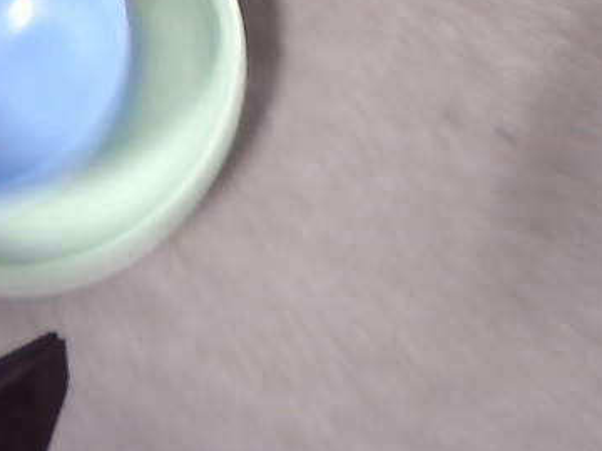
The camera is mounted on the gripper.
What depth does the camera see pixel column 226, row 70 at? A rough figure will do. approx. 34 cm
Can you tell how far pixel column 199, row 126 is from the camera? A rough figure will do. approx. 35 cm
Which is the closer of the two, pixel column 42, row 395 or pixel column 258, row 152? pixel column 42, row 395
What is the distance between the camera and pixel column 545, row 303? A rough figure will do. approx. 31 cm
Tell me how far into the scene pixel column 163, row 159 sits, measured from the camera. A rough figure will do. approx. 35 cm
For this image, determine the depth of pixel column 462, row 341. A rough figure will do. approx. 32 cm
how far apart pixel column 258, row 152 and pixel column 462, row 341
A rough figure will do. approx. 12 cm
